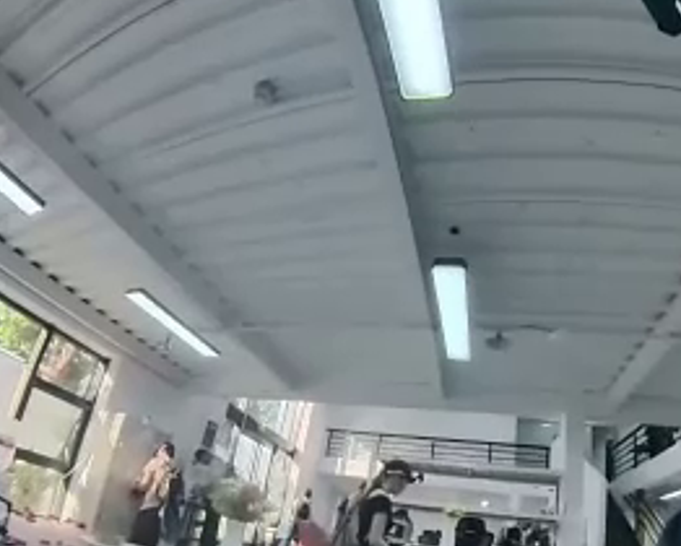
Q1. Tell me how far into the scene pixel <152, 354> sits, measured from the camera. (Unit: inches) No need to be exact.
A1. The depth is 195 in.

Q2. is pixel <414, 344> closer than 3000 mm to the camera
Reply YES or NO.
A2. NO.

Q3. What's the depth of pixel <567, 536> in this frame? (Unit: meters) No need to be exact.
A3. Roughly 2.94 m.

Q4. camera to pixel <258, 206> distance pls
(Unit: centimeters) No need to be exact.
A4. Looks like 283 cm.

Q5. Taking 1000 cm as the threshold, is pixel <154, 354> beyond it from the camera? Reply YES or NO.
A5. NO.

